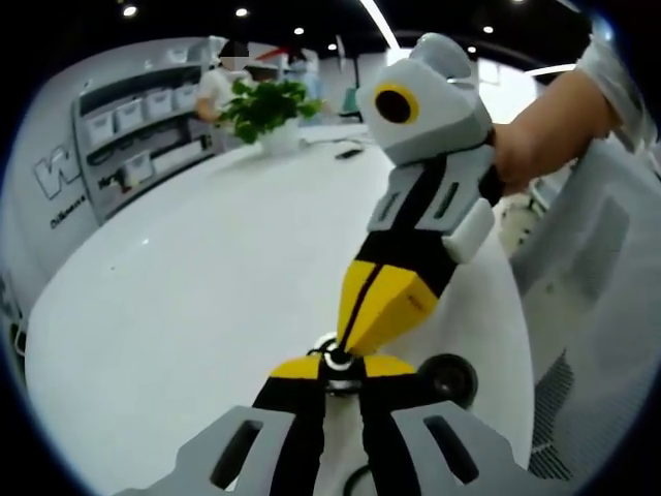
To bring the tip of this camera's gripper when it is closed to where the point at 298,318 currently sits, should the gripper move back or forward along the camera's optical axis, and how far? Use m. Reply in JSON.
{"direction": "forward", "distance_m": 0.052}

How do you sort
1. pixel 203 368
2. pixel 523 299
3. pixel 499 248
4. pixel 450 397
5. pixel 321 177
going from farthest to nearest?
pixel 321 177
pixel 499 248
pixel 523 299
pixel 203 368
pixel 450 397

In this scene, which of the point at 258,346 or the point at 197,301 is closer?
the point at 258,346

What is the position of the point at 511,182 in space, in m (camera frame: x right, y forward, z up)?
(0.134, 0.122, 0.055)

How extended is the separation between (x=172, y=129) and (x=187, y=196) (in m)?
2.328

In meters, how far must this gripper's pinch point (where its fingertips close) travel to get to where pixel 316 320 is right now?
0.054

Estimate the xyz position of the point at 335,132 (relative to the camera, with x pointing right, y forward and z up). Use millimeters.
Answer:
(-9, 1092, 674)

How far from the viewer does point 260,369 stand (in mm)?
133

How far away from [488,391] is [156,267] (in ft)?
1.303

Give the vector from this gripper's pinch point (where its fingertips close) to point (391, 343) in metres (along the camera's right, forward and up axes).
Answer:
(0.036, 0.029, -0.005)

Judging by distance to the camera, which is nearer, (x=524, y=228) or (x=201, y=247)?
(x=201, y=247)

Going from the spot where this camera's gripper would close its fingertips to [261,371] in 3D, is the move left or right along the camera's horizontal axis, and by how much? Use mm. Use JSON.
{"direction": "left", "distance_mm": 56}

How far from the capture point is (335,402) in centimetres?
11.3

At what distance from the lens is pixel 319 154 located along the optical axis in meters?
0.628

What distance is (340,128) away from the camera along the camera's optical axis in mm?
1272

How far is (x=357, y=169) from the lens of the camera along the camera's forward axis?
0.460 meters

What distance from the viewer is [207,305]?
18.2cm

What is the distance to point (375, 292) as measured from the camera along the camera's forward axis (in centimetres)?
9.7

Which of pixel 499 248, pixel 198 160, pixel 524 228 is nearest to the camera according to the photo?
pixel 499 248

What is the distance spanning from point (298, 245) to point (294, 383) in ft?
0.608

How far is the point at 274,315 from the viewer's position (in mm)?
171

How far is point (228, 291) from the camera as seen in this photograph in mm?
195

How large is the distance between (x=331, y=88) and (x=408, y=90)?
4.980 metres

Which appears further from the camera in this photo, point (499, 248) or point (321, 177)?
point (321, 177)

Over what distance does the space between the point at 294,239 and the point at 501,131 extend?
236 millimetres

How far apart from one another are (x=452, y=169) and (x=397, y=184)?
4.6cm

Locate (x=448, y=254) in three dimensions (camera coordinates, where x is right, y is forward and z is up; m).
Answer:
(0.052, 0.092, 0.000)
